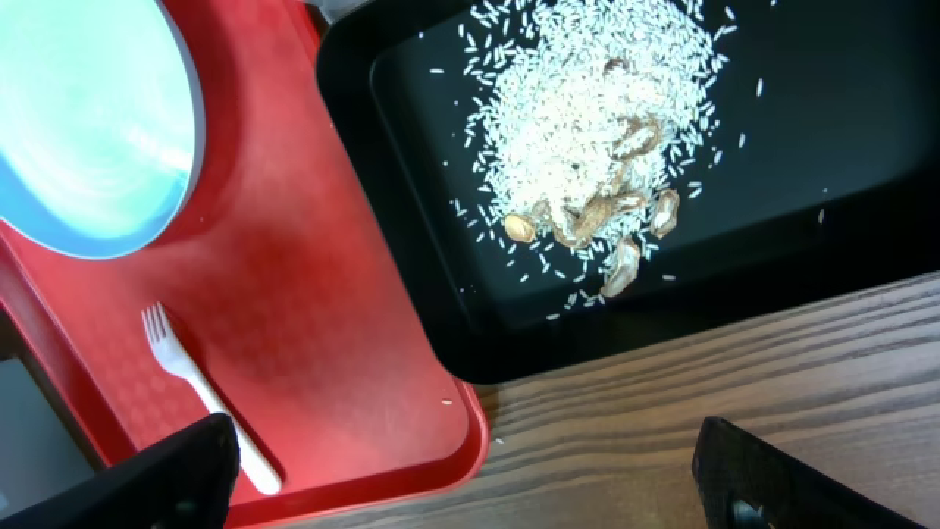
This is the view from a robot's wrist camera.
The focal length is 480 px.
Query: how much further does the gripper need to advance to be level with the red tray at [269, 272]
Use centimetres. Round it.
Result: About 19 centimetres, forward only.
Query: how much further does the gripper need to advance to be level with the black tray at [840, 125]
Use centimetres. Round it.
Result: About 15 centimetres, forward only.
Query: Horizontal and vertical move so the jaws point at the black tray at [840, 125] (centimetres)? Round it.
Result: Slide 17 centimetres to the right and 4 centimetres up.
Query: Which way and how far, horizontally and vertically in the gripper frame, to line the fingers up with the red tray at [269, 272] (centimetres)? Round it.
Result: To center the red tray at [269, 272] on the tool axis, the gripper moves 12 centimetres to the left and 6 centimetres down.
